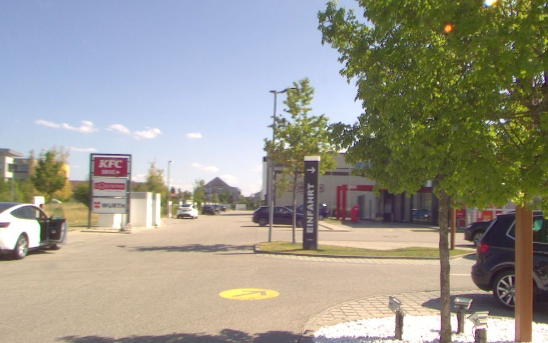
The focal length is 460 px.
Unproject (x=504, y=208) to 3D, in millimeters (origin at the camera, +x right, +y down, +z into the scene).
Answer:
(1517, 238, 3009)

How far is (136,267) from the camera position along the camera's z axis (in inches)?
453

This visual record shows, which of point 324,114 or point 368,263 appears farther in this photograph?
point 324,114

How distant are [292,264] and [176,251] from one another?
5.15 m

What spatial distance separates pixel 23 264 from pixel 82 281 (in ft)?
13.2

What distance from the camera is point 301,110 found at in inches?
710

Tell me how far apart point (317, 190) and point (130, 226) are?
15.2m

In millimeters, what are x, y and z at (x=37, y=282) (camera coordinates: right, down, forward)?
(-4747, 2147, 9245)

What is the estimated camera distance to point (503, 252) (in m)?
7.27

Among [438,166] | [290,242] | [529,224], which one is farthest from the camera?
[290,242]

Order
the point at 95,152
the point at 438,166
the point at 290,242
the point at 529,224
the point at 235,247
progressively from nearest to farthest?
the point at 438,166
the point at 529,224
the point at 235,247
the point at 290,242
the point at 95,152

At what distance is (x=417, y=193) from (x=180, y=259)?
31.1 ft

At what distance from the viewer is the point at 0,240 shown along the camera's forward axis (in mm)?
12997

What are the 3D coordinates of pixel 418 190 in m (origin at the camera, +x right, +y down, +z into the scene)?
(1.45, 0.18, 4.62)

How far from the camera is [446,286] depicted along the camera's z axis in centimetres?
923

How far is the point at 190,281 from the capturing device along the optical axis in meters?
9.40

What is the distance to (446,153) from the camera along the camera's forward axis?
12.9ft

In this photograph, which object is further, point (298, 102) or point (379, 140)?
point (298, 102)

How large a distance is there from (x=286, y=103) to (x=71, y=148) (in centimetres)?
6382

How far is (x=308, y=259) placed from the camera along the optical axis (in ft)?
44.8

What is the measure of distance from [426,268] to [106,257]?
367 inches

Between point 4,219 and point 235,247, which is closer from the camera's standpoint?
point 4,219

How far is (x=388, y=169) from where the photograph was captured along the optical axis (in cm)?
453
